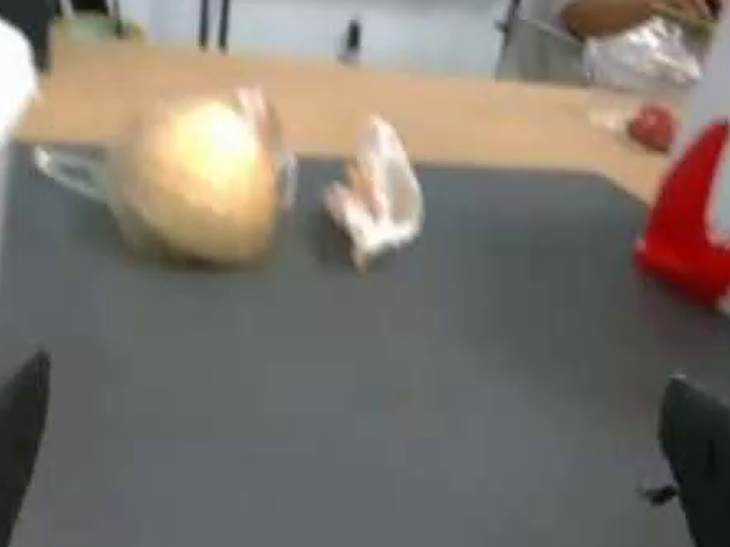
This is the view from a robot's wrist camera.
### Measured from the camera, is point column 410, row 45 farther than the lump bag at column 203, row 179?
yes

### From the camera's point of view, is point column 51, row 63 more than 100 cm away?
no

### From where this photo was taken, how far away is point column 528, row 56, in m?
2.394 m

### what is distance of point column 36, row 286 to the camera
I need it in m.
0.351 m

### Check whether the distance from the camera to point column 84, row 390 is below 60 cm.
yes

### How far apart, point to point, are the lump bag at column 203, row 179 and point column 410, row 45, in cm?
329.0 cm

